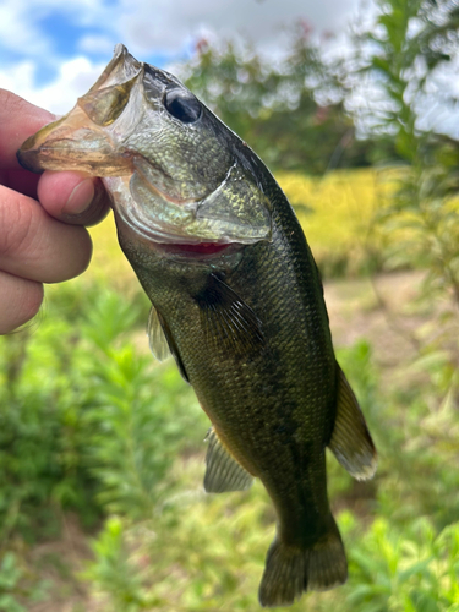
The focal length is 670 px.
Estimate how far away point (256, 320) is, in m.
0.233
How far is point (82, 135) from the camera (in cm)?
22.9
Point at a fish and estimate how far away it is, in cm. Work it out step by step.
Location: (223, 304)
Opposite edges: (115, 49), (345, 578)
Span in the image = √((345 − 115)² + (578 − 49)²) = 577 px
Actual span ≈ 20.5 cm
Distance = focal length × actual span ÷ span in the image = 670 × 20.5 ÷ 577 = 23.8 cm
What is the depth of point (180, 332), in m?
0.242
